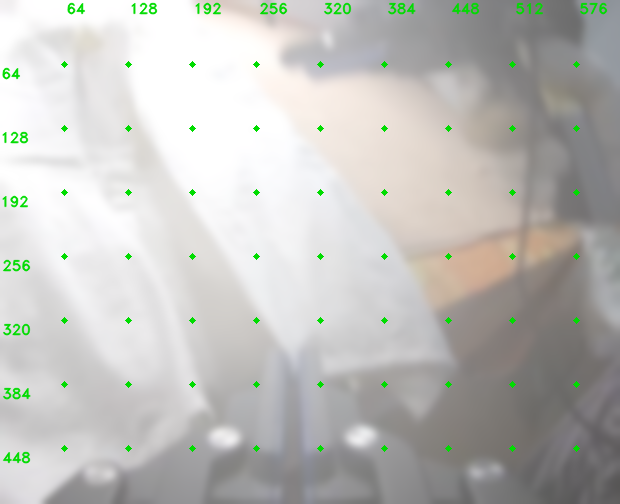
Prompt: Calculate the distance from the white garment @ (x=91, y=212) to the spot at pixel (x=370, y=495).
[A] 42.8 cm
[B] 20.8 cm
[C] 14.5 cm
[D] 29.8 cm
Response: C

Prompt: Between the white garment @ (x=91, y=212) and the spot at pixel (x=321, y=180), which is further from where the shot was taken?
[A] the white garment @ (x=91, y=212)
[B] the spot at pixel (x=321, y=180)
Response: B

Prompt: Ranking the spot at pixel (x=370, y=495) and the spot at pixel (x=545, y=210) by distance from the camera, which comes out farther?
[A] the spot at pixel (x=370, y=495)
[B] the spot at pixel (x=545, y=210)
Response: B

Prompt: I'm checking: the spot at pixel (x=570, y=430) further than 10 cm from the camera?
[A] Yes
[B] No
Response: A

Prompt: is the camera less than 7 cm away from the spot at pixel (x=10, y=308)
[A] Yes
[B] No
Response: B

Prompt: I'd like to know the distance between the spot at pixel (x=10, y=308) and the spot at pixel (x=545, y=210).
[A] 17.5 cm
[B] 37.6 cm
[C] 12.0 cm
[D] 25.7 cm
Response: D

